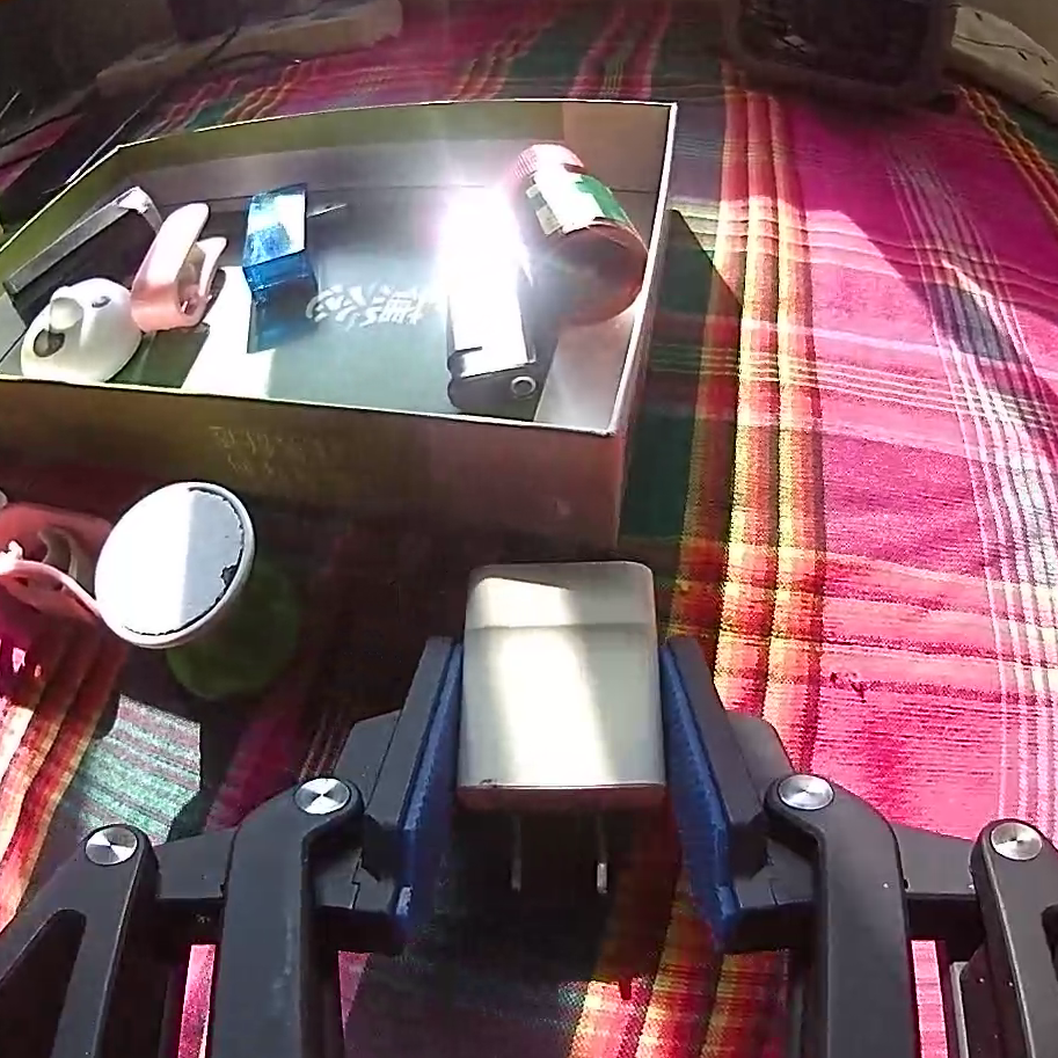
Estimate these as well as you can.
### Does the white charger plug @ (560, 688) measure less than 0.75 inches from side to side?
No

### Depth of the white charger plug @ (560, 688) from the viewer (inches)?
4.3 inches

